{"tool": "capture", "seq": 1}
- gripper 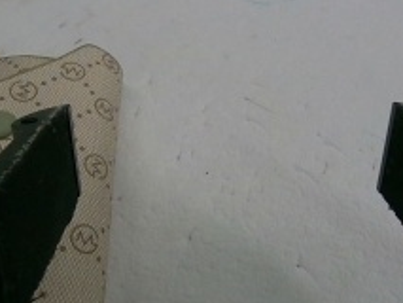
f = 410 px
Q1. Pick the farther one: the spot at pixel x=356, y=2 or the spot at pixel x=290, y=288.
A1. the spot at pixel x=356, y=2

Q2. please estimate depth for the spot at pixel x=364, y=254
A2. 5.6 in

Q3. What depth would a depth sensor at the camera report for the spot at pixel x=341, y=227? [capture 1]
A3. 5.8 in

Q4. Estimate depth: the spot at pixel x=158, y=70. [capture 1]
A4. 7.2 in

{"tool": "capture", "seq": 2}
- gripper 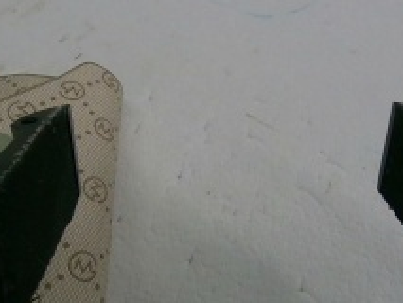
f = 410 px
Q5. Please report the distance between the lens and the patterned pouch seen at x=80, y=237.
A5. 4.5 in

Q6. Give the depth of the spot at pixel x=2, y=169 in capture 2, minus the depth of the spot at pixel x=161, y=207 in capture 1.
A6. -2.8 in

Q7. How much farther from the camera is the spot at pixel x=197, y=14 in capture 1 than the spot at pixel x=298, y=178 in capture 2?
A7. 2.0 in

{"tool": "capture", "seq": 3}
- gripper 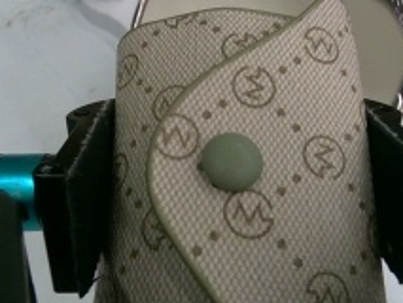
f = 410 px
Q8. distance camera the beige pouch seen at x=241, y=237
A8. 2.9 in

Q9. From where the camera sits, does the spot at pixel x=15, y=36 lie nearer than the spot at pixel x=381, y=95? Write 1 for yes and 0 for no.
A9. 0

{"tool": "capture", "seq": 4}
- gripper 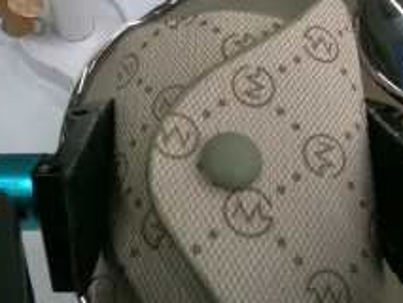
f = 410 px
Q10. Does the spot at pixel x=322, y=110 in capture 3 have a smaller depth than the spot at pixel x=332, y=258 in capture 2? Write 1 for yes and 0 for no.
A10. 1

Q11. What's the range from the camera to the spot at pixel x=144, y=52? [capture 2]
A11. 7.6 in

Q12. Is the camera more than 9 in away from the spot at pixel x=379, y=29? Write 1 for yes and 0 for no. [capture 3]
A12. 0

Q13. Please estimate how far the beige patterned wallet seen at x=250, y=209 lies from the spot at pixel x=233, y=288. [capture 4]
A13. 0.6 in

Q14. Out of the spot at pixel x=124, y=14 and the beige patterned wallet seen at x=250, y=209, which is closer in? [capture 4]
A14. the beige patterned wallet seen at x=250, y=209

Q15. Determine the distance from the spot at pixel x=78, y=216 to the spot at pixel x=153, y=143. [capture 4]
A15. 0.8 in

